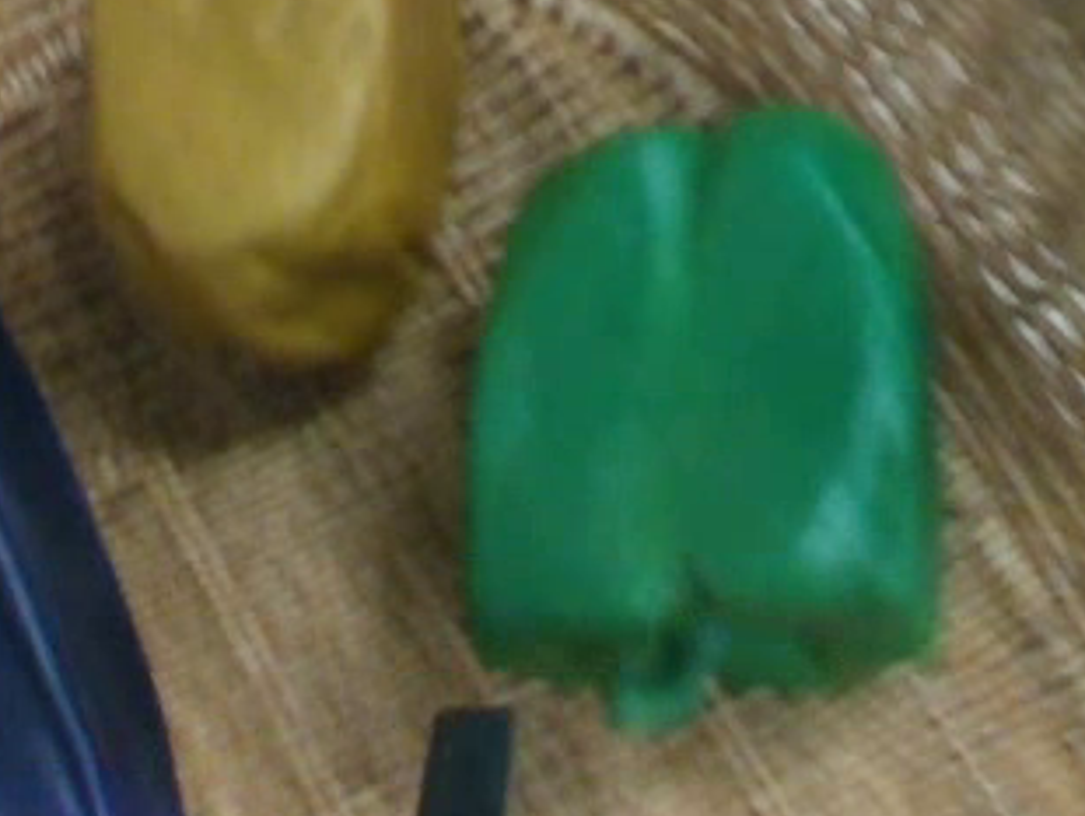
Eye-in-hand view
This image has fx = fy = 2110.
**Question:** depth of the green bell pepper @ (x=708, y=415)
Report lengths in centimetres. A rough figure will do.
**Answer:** The camera is 27 cm from the green bell pepper @ (x=708, y=415).

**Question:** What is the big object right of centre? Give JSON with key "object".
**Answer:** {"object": "green bell pepper"}

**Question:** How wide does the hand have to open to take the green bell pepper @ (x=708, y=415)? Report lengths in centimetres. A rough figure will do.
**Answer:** It's about 6 cm across.

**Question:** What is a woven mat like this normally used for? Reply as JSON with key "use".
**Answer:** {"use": "covering a surface"}

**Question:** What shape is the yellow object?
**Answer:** It is elongated, with a rounded, tapering lower end.

